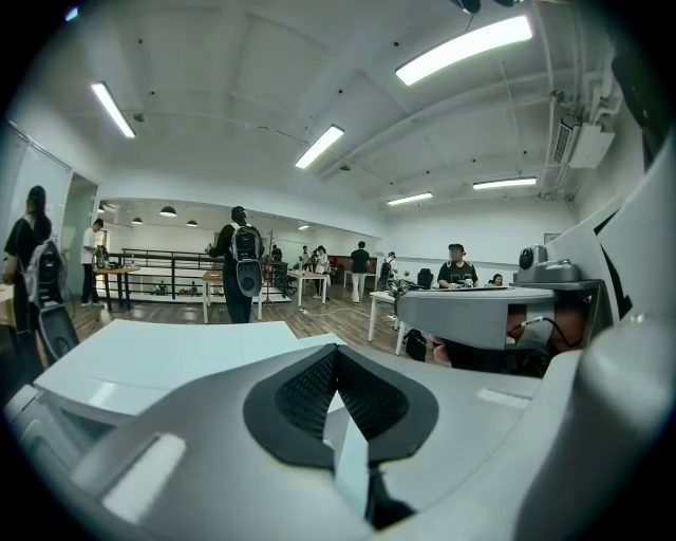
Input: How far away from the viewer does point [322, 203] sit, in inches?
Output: Approximately 172.6in
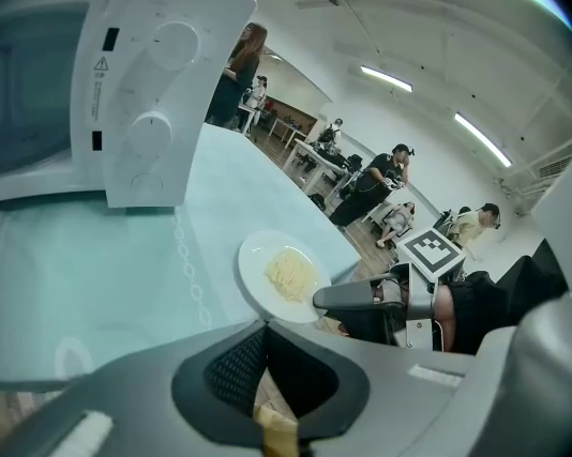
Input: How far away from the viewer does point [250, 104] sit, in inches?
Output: Approximately 133.8in
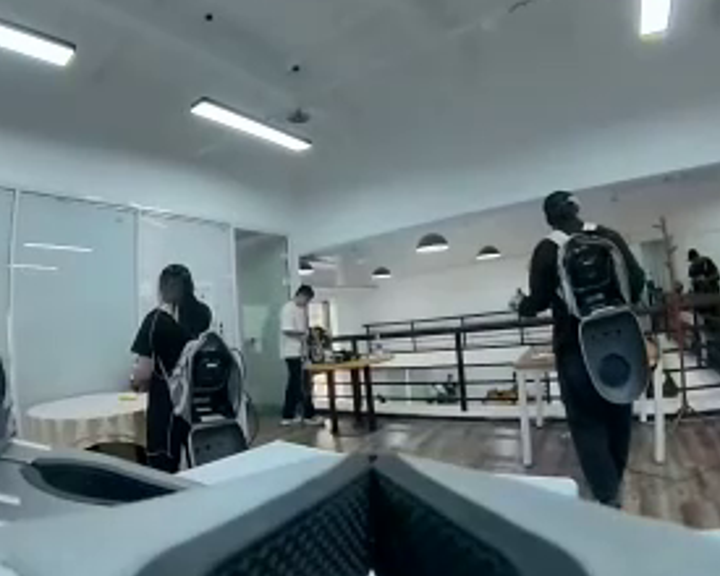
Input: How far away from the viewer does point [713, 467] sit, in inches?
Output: Approximately 71.6in
